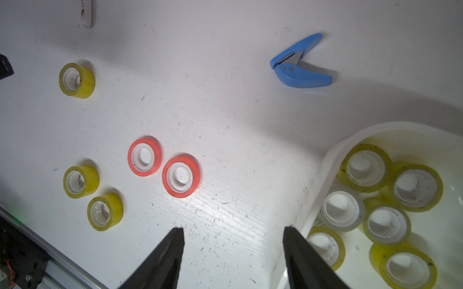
Is the right half of the image free of the yellow roll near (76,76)?

yes

Should the camera pan right to bring the yellow roll to the centre of the shot?

no

Of the yellow roll and the blue clip, is the blue clip the one that isn't nearer the camera?

no

Suppose one were moved onto the camera's line of sight to the other, both keeping their distances. Which of the yellow roll or the blue clip would be blocked?

the yellow roll

